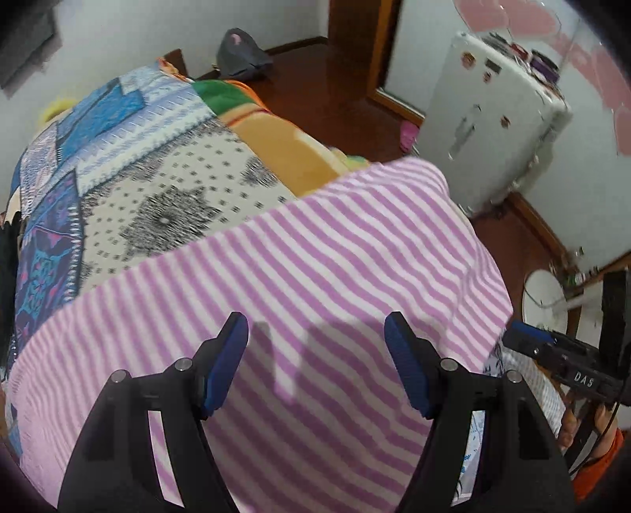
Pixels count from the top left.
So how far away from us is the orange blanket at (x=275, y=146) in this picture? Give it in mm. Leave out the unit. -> 253
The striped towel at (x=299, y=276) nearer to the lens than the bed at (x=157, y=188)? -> yep
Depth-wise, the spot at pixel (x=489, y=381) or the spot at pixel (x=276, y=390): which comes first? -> spot at pixel (x=489, y=381)
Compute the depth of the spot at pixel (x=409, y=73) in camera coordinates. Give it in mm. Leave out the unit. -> 839
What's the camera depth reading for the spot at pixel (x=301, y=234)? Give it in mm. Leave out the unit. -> 181
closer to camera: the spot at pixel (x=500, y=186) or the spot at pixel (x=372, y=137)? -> spot at pixel (x=500, y=186)
